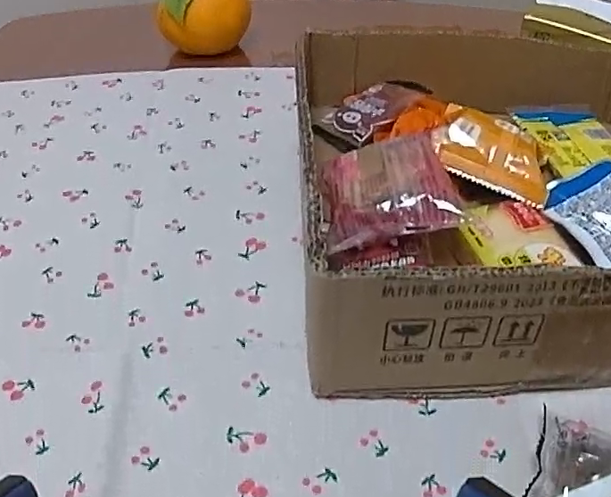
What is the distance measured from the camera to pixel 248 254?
367 millimetres

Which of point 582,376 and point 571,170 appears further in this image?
point 571,170

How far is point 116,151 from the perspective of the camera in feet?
1.449

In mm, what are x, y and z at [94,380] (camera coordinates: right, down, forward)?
(-98, 61, 295)

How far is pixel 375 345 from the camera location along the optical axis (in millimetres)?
271

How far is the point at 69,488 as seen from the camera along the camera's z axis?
25.3 cm

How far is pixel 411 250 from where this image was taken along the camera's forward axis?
32.1 centimetres

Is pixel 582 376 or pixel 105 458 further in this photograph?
pixel 582 376

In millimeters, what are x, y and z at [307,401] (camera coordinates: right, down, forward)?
(1, 68, 294)

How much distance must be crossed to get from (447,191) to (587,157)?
15.2 cm

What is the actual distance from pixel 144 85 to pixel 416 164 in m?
0.275

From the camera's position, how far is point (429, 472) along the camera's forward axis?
0.268 metres

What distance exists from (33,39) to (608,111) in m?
0.530

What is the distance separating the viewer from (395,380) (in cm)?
28.7

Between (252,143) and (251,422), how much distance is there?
0.740 ft

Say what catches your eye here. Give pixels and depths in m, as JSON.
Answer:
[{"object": "cardboard box", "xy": [549, 343], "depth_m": 0.276}, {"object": "gold tissue box", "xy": [594, 27], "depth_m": 0.516}, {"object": "orange", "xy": [206, 9], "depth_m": 0.522}]

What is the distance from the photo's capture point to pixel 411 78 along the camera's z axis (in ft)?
1.504

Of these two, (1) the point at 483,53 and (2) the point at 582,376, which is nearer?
(2) the point at 582,376
